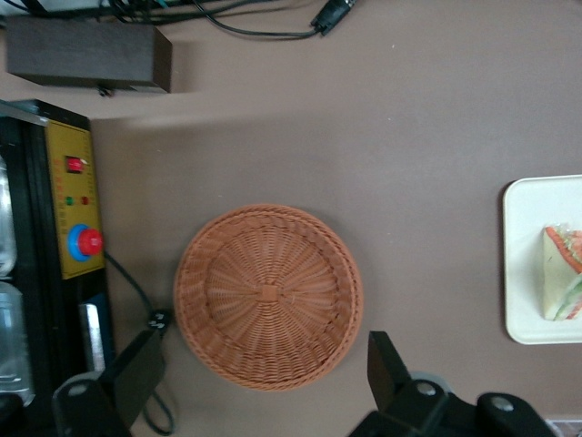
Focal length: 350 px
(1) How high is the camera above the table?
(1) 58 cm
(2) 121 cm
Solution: (1) 58 cm
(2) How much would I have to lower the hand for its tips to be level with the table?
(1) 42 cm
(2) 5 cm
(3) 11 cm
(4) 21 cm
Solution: (1) 42 cm
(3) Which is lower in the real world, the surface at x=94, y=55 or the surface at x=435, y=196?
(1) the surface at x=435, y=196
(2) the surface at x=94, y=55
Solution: (1) the surface at x=435, y=196
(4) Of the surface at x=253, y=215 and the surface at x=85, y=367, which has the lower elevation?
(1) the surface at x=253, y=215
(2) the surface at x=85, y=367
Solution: (1) the surface at x=253, y=215
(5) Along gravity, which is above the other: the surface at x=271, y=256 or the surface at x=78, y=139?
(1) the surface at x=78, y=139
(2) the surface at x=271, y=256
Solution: (1) the surface at x=78, y=139
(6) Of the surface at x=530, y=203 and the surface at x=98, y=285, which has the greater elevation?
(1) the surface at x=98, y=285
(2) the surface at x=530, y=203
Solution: (1) the surface at x=98, y=285
